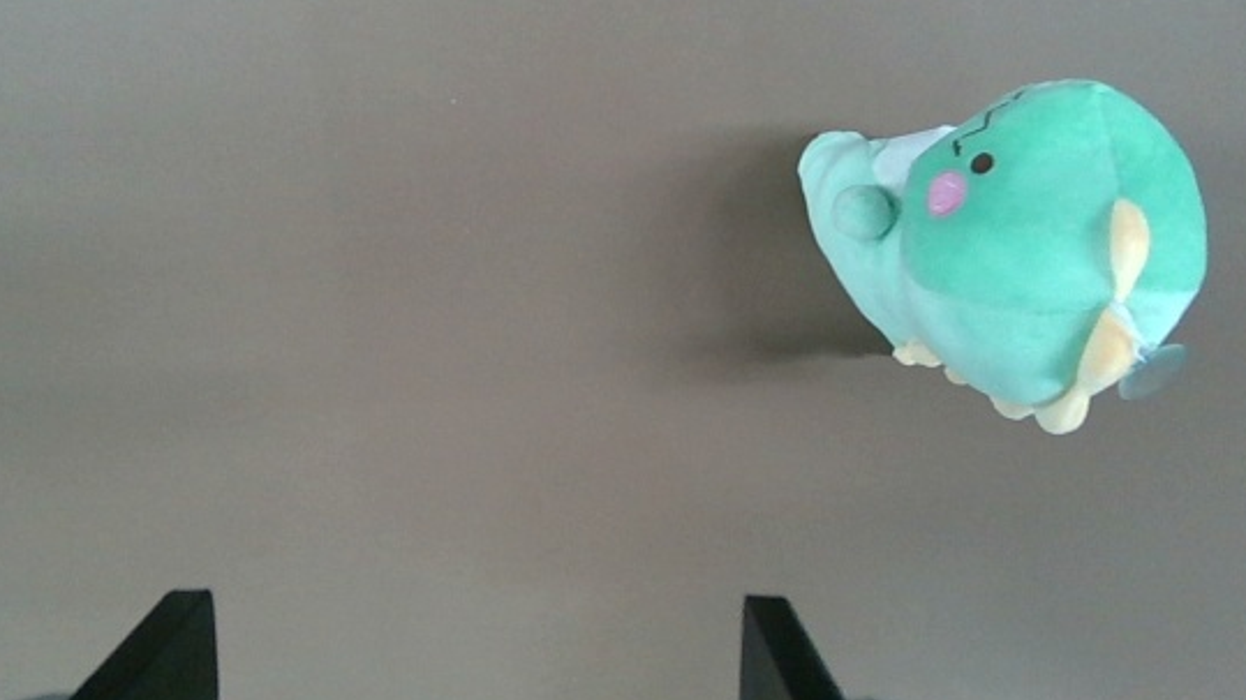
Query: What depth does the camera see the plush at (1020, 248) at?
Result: 31.7 cm.
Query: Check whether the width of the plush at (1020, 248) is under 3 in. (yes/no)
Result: No.
